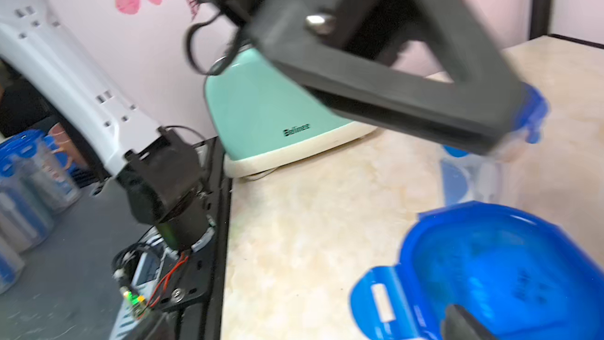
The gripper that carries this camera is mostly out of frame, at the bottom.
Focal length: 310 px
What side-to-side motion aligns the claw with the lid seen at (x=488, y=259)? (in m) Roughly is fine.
right 0.09
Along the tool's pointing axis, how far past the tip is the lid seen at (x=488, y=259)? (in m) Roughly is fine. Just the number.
0.05
